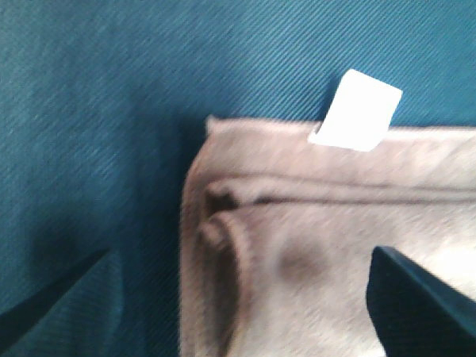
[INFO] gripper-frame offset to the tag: Right 0.046 m / up 0.033 m / forward 0.057 m
